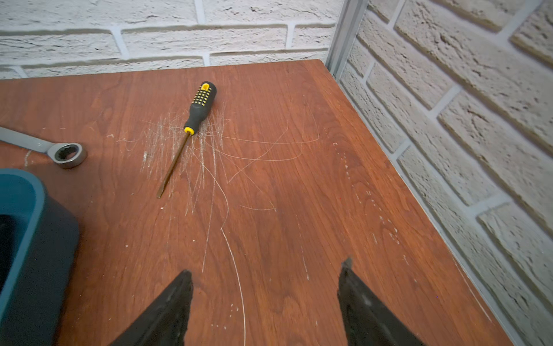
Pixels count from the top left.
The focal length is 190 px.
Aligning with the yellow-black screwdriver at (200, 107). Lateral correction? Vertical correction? Shift it 10.5 centimeters to the left and 3.9 centimeters up.
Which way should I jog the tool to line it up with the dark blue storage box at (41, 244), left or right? For the dark blue storage box, it's left.
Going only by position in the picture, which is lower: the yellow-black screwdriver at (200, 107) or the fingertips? The fingertips are lower in the picture.
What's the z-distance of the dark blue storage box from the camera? The dark blue storage box sits about 15.0 centimeters away.
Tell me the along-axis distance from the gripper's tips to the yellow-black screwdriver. About 23.2 centimeters, forward only.
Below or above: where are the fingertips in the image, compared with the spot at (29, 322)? In the image, the fingertips are above the spot at (29, 322).
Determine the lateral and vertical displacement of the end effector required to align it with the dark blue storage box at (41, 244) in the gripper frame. To line the gripper up with the dark blue storage box at (41, 244) in its own frame, it should move 17.9 centimeters to the left and 2.6 centimeters down.
